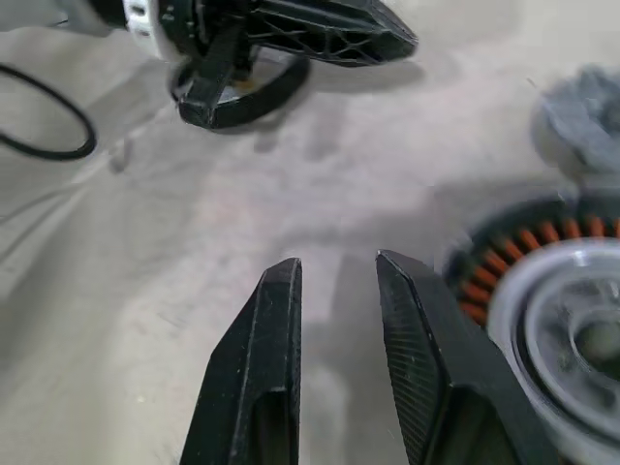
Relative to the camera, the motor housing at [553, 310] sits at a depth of 3.7in.
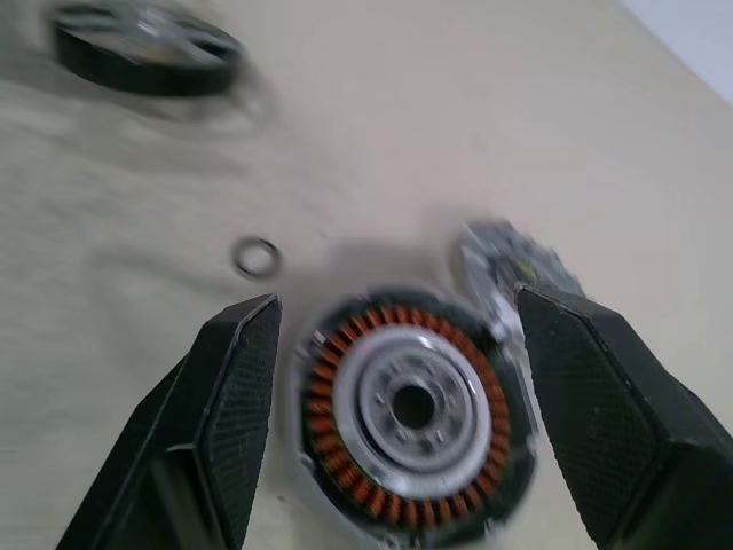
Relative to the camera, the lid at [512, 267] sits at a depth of 8.0in.
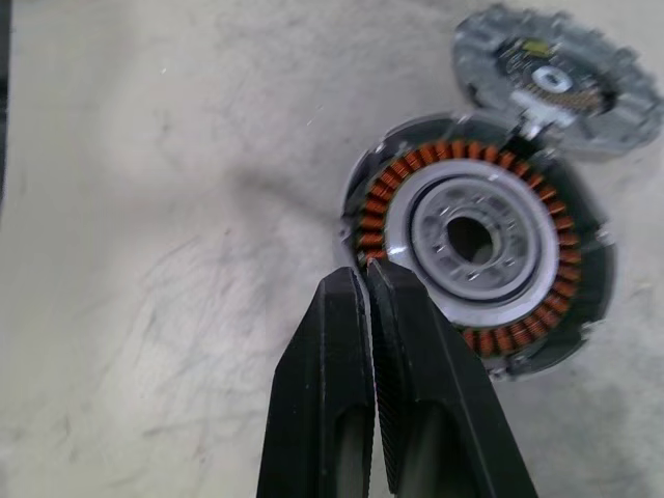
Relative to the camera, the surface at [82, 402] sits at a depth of 5.2in.
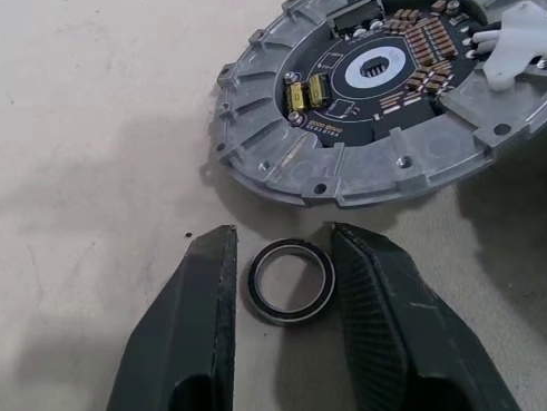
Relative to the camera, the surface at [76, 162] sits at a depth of 5.4in.
